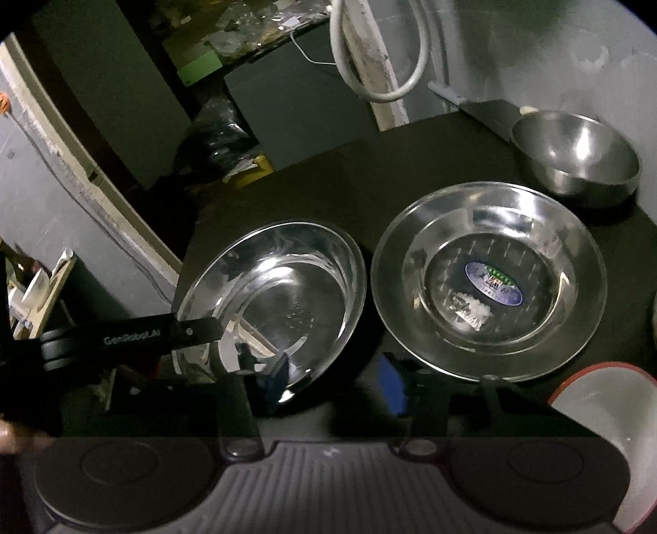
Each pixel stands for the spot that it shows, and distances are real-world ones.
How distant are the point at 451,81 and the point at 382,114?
192 millimetres

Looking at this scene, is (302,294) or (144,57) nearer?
(302,294)

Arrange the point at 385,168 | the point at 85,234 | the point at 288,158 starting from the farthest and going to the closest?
the point at 288,158 → the point at 85,234 → the point at 385,168

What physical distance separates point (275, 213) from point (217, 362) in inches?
7.30

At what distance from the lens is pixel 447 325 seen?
0.603ft

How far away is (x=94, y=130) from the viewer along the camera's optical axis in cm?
56.9

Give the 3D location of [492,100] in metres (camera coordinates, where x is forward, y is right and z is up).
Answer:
(0.332, 0.227, 0.264)

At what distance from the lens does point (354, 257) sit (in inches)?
8.34

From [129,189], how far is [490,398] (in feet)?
3.102

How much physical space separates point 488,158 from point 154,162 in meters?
1.752

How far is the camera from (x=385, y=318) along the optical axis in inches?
6.93

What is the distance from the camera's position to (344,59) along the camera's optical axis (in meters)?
0.384

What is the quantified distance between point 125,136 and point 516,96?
5.744 ft

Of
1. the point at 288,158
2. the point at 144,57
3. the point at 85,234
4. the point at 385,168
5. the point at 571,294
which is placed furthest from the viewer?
the point at 144,57

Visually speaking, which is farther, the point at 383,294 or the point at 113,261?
the point at 113,261

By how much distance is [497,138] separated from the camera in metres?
0.285

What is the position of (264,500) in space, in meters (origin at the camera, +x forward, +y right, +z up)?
(0.040, -0.011, -0.035)

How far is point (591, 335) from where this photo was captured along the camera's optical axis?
0.120 meters

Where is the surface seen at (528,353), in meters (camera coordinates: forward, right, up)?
(0.145, 0.111, -0.039)

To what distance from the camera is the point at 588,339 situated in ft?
0.394

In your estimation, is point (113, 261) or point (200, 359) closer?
point (200, 359)

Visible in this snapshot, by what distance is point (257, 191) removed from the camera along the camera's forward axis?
390 mm

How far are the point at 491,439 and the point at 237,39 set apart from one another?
191.8cm
